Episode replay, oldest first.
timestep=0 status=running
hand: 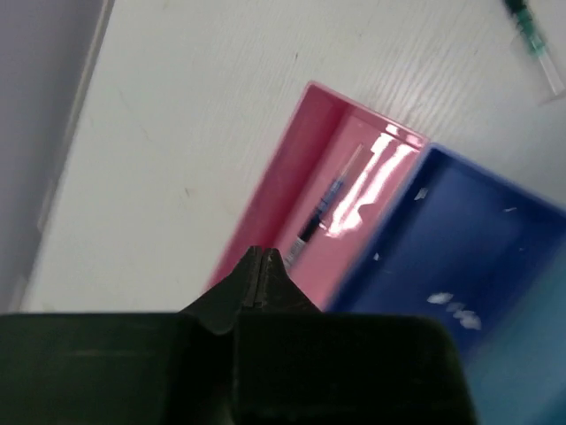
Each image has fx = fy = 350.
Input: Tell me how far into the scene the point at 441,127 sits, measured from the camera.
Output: 23.3 centimeters
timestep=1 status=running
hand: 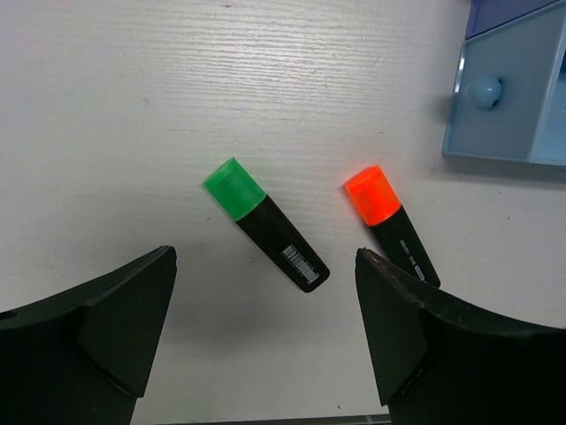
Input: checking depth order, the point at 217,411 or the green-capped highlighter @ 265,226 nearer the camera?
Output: the green-capped highlighter @ 265,226
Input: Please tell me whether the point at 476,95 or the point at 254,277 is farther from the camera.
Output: the point at 254,277
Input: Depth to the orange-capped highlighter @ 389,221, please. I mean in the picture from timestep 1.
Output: 23.0 centimeters
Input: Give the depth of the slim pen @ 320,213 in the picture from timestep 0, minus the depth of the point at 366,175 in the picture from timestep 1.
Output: 4.0 centimeters
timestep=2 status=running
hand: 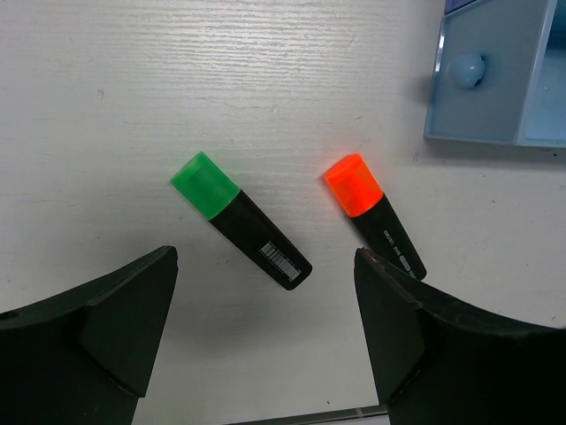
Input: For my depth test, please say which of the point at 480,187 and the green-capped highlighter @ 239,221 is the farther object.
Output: the point at 480,187
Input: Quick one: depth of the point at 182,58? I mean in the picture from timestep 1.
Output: 20.8 centimeters
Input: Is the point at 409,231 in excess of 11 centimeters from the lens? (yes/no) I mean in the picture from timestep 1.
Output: yes
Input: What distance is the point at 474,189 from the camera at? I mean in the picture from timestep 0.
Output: 22.4 centimeters
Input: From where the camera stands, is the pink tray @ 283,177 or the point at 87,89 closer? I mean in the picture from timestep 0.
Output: the pink tray @ 283,177
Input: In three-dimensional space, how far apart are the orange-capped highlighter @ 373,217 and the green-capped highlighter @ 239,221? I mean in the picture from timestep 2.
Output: 8.5 centimeters
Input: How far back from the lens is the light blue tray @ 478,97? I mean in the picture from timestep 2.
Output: 18.3 centimeters
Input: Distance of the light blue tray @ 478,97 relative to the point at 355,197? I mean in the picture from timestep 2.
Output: 8.4 centimeters
